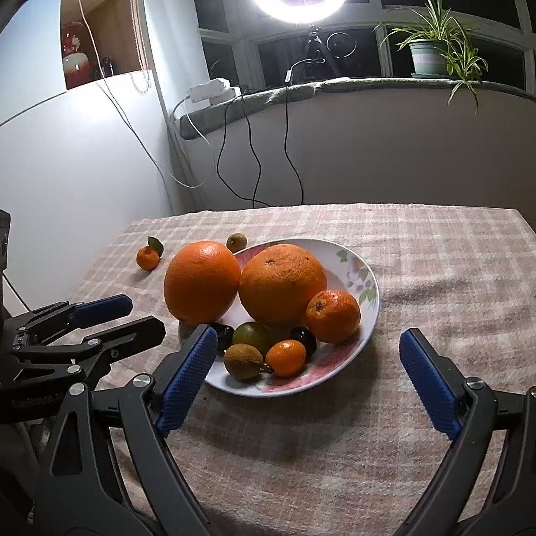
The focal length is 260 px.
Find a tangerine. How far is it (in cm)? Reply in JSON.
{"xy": [280, 280], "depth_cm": 19.0}
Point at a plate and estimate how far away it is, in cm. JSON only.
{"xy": [346, 272], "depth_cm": 23.7}
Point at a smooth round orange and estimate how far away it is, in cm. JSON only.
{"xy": [202, 276], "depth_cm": 18.4}
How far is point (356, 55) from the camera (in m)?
0.981
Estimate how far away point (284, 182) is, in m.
0.682
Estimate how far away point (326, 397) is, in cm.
16.8
